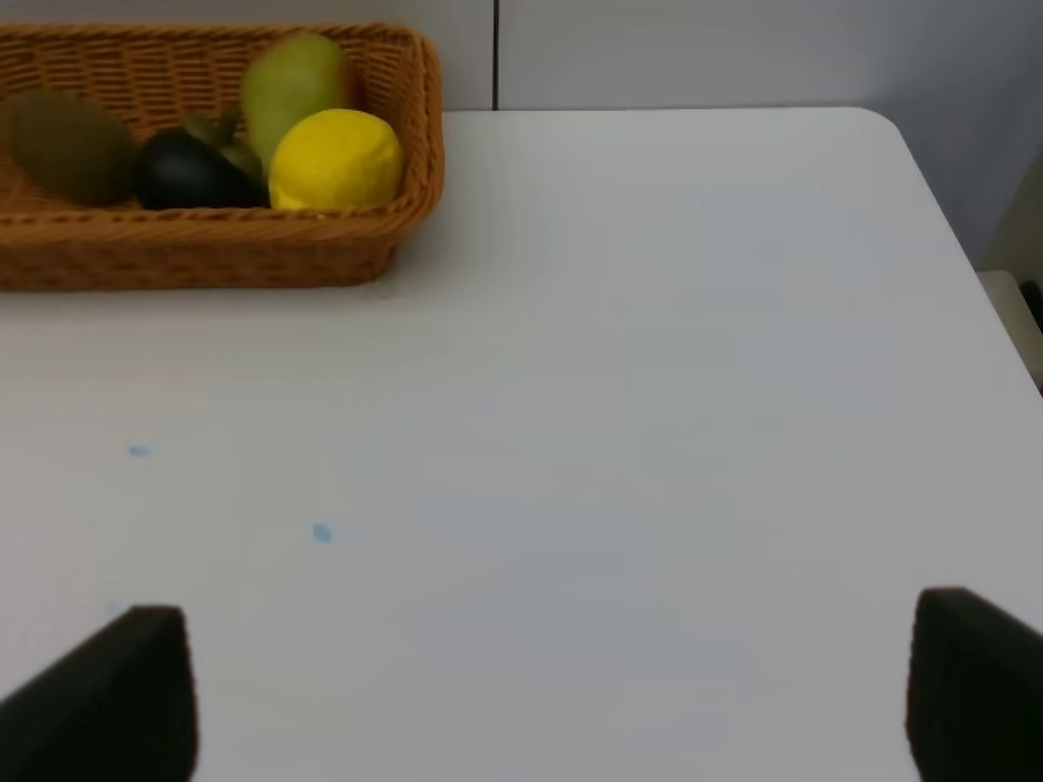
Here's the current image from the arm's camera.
Suppose the camera sits at the origin with axes x right, y down, z forward. Where, in centimetres, is the pear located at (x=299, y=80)? (-12.3, -17.5, 54.5)
Where would the lemon be in the camera's coordinate system (x right, y down, z forward)? Give x, y, z in centimetres. (-9.4, -12.3, 50.7)
